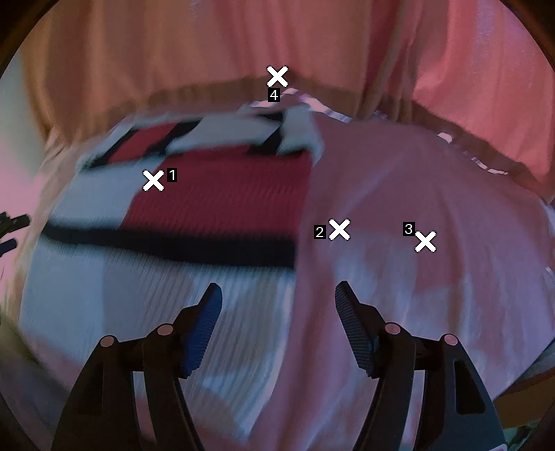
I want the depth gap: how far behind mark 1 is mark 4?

14.0 centimetres

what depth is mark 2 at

23.1 centimetres

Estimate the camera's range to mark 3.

22.2 centimetres

